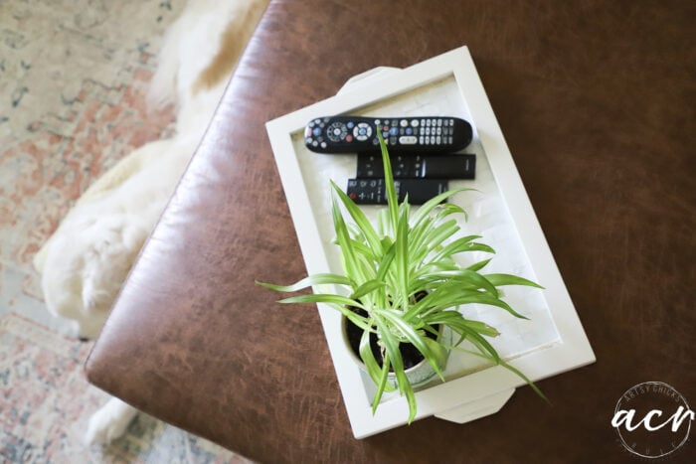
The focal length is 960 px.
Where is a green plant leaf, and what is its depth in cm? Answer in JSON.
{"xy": [389, 184], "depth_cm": 105.5}
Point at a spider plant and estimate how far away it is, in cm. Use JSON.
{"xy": [408, 284], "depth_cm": 103.2}
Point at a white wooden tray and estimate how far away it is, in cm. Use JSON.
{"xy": [487, 220], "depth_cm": 121.8}
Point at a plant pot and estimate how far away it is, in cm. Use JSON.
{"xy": [408, 352], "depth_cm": 112.0}
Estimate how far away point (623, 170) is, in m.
1.232
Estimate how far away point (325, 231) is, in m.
1.264
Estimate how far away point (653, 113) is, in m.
1.245
